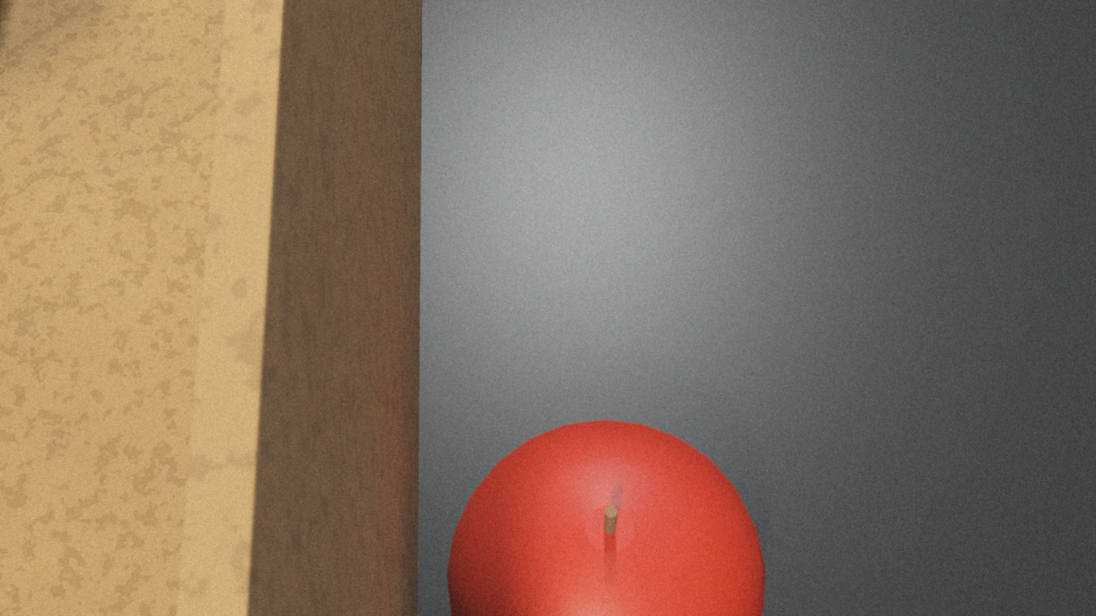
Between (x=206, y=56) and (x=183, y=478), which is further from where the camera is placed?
(x=206, y=56)

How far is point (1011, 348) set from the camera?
0.424m

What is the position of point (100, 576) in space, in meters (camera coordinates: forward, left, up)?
(0.393, 0.111, -0.067)

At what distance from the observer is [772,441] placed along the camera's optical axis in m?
0.412

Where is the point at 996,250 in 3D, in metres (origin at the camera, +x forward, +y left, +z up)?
(0.438, -0.124, 0.016)

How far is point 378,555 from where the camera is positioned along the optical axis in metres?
0.302

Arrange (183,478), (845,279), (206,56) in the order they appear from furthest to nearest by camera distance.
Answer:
(206,56) > (845,279) > (183,478)

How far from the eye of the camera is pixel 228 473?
0.173 metres

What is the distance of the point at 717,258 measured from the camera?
438mm

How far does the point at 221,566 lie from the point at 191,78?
31.8 cm

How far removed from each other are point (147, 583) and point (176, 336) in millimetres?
69

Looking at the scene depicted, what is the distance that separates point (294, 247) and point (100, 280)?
24.3 cm

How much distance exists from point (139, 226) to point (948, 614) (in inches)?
9.42

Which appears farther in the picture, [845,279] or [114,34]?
[114,34]

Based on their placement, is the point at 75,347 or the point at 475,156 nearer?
the point at 75,347

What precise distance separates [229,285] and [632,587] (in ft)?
0.541

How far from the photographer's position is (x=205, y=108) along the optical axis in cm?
45.9

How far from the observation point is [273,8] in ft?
0.665

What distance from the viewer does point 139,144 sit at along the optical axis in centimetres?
45.3

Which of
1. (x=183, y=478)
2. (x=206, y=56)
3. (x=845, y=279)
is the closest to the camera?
(x=183, y=478)

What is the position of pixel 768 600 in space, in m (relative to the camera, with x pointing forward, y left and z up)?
(0.392, -0.055, -0.072)

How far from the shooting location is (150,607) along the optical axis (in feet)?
1.277

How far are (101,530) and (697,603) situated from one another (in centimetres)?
15.9
